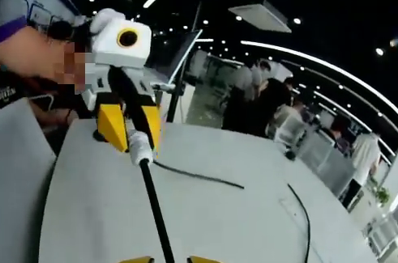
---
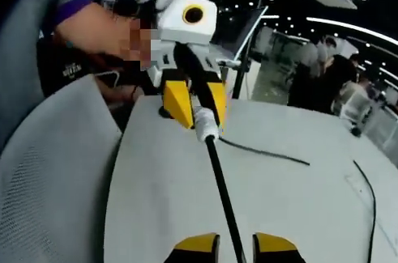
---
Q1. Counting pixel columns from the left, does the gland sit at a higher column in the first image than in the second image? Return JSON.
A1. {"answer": "no"}

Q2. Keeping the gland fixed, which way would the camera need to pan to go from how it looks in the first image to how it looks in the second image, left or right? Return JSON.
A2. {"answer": "left"}

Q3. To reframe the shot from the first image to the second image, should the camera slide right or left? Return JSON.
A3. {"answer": "left"}

